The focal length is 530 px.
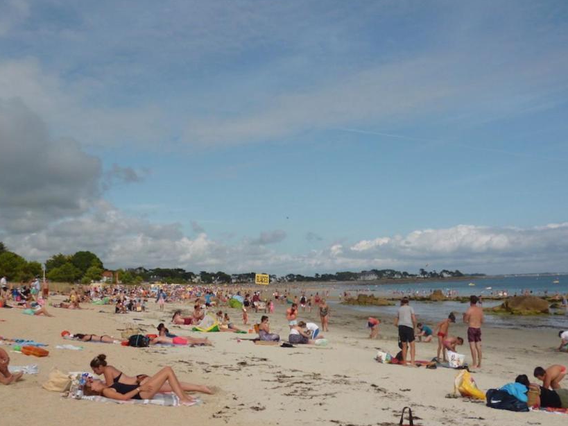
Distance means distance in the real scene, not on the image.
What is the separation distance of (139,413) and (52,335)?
9.35 metres

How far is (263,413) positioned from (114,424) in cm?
235

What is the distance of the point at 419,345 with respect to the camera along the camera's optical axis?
61.1 ft

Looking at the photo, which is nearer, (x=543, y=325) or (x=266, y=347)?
(x=266, y=347)

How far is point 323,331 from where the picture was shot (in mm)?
24010

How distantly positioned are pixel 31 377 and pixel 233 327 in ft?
43.1

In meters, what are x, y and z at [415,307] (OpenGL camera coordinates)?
(13.63, -9.77, -53.59)

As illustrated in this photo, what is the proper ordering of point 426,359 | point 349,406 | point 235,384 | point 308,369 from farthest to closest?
1. point 426,359
2. point 308,369
3. point 235,384
4. point 349,406

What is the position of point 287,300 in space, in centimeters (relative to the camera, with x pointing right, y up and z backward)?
(44, -1004, -6008)

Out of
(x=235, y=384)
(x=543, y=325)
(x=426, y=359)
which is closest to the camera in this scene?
(x=235, y=384)

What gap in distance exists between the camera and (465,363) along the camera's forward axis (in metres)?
13.8

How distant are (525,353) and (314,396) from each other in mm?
11672

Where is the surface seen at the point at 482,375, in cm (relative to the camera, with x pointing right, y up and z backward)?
(483, -395, -1246)

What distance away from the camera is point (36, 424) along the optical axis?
6901 millimetres

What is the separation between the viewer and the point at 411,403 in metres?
9.10

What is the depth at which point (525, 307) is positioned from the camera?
3900 cm

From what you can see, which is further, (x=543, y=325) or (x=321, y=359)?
(x=543, y=325)

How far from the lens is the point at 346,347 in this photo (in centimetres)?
1742

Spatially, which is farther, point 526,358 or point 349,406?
point 526,358

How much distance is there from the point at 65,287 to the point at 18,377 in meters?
46.3

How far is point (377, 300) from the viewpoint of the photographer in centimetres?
5880

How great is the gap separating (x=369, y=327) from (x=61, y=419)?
2268 cm

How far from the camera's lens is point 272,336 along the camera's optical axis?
17.6 meters
